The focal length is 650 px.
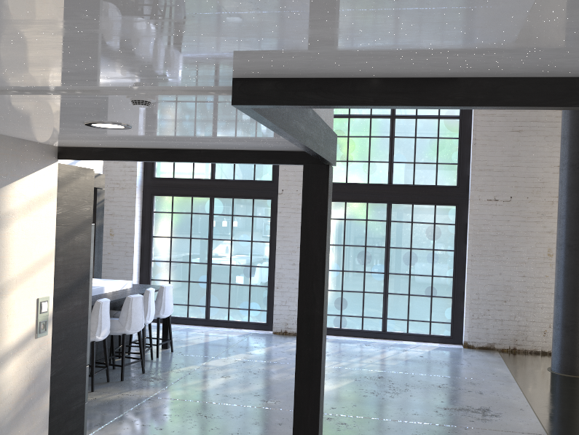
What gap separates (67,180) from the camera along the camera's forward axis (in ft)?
15.1

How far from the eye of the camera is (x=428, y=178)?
10.3 meters

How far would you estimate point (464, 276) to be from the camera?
1015 centimetres

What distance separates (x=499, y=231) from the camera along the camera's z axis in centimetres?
980

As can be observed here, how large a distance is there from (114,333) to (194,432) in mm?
2085

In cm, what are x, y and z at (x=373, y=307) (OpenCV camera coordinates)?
(137, 147, 1050)

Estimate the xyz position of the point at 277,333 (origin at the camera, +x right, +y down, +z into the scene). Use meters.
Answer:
(-0.20, 1.89, 10.49)

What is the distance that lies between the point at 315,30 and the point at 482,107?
64cm

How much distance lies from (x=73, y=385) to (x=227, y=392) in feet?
7.84

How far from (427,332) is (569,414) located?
3.87m

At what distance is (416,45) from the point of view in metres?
1.55

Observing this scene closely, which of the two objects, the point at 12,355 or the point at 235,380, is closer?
the point at 12,355

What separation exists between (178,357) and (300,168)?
12.0 feet

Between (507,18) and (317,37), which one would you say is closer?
(507,18)

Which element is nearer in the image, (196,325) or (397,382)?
(397,382)

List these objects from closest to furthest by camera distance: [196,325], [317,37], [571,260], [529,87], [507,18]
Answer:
1. [507,18]
2. [317,37]
3. [529,87]
4. [571,260]
5. [196,325]

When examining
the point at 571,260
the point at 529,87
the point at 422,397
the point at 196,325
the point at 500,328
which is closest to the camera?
the point at 529,87

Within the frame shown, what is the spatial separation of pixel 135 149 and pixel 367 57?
2.80 meters

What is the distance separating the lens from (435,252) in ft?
33.8

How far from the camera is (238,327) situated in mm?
10903

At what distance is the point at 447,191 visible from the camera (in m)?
10.2

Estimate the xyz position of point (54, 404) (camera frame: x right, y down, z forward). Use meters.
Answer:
(-1.64, 1.31, 4.53)

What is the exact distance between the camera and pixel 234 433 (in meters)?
5.55
